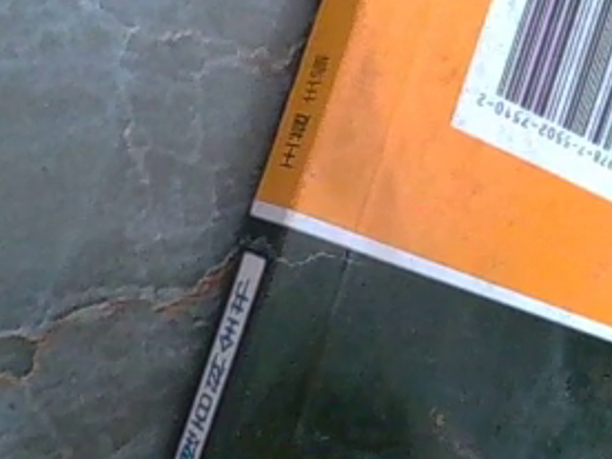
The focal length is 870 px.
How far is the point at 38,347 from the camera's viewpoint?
0.275ft

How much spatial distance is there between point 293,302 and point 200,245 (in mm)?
11

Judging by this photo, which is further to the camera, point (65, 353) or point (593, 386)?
point (593, 386)

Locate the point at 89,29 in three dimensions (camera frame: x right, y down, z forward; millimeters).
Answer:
(-20, -19, 81)

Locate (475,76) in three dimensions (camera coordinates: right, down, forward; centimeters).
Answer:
(1.8, -1.7, 9.5)

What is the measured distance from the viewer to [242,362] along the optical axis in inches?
3.48

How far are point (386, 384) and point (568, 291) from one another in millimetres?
27

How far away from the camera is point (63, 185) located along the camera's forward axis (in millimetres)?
83

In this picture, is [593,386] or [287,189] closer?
[287,189]

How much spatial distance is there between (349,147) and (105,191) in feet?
0.081

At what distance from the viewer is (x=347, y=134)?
0.291 feet

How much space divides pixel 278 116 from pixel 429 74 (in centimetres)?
1.6

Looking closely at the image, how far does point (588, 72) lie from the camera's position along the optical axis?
10.2cm

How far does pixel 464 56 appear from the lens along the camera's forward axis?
9.4 centimetres

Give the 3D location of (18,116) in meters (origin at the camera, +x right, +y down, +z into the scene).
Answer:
(-0.026, -0.010, 0.080)

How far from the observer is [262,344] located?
0.290ft

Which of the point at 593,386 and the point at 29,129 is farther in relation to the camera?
the point at 593,386

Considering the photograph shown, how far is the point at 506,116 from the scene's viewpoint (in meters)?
0.098

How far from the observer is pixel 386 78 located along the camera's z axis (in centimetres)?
9.0

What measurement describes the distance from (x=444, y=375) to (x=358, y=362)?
12 millimetres
